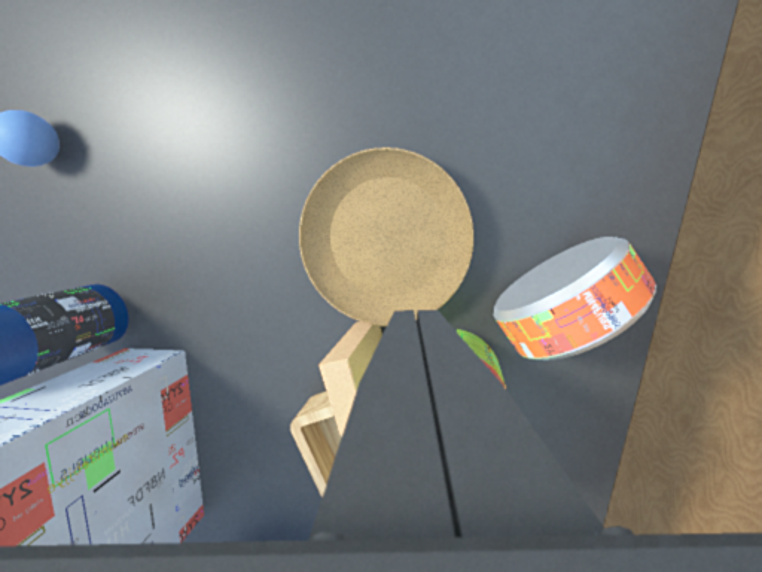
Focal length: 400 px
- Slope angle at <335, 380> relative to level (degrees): 0
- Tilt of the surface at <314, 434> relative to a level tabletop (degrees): 88
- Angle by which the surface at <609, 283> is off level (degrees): 22
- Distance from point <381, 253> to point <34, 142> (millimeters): 274
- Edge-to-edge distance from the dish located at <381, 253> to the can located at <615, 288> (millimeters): 26
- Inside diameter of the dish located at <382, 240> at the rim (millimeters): 120
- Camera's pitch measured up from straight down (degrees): 14
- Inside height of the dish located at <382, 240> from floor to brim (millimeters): 18
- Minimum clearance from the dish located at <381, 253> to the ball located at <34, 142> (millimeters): 211
